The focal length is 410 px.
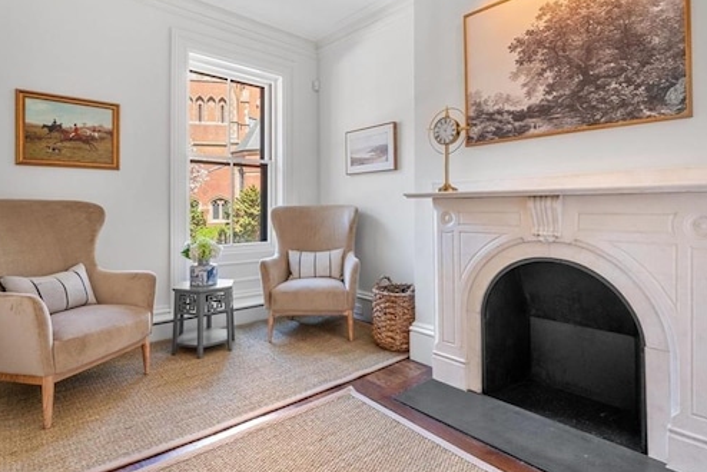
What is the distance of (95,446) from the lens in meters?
1.87

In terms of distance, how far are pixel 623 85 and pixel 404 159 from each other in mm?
1783

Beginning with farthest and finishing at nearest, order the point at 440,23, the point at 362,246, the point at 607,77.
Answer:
the point at 362,246 → the point at 440,23 → the point at 607,77

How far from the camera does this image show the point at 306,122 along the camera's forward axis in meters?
4.22

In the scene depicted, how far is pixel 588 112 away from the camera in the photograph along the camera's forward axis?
2016mm

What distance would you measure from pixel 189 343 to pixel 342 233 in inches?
59.6

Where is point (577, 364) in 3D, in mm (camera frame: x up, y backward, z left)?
(-708, -2330, -1250)

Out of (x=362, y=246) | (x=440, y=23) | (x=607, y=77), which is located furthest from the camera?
(x=362, y=246)

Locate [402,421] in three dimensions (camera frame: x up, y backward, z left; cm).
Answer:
(-92, -209, -25)

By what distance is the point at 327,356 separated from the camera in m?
2.90

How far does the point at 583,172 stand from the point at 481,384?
1288 mm

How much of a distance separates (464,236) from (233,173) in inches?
96.0

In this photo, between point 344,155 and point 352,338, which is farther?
point 344,155

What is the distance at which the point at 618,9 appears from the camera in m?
1.88

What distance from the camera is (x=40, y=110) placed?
8.97 ft

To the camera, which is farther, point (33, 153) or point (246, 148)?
point (246, 148)

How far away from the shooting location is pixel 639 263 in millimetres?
1785

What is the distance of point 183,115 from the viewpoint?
3.40 m

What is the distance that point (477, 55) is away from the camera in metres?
2.41

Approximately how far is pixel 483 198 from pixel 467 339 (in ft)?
2.72

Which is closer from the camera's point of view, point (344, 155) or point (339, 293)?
point (339, 293)

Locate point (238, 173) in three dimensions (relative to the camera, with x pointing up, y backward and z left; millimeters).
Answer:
(618, -3936, 1129)

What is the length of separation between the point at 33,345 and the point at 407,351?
86.3 inches
